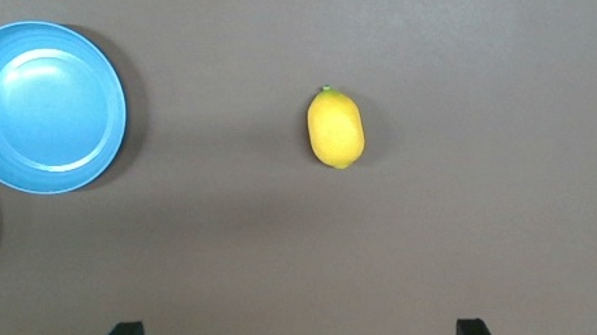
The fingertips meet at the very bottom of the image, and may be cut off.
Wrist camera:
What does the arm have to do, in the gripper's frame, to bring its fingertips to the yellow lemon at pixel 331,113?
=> Right by 9 mm, up by 36 mm and forward by 411 mm.
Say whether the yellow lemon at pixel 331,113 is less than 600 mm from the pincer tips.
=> Yes.
